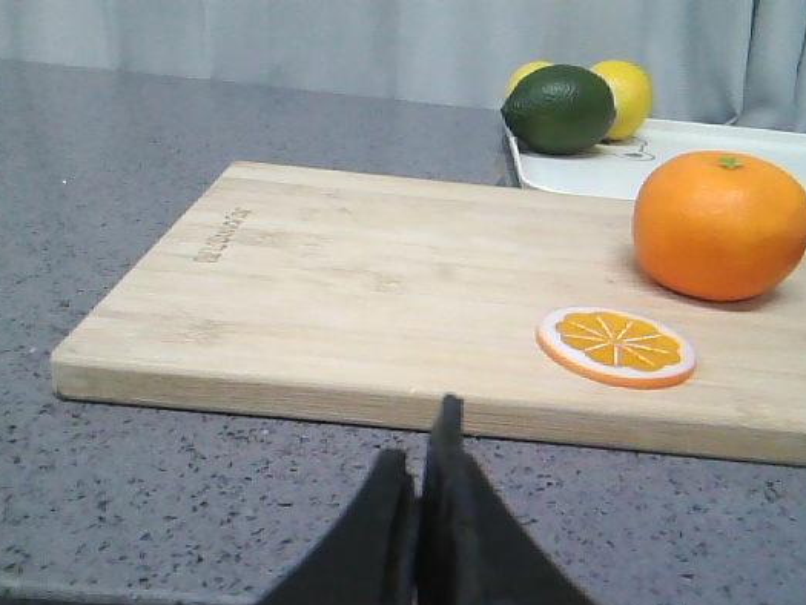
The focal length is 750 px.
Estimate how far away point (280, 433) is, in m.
0.249
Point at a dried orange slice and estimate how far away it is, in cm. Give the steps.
Location: (624, 349)
Opposite edges: (538, 328), (692, 366)
Apparent size = sqrt((692 - 538)^2 + (366 - 328)^2) = 159 px
Physical size: about 5.7 cm
Depth = focal length * physical size / apparent size = 750 * 5.7 / 159 = 26.9 cm
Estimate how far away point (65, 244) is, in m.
0.369
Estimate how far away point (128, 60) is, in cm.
75.2
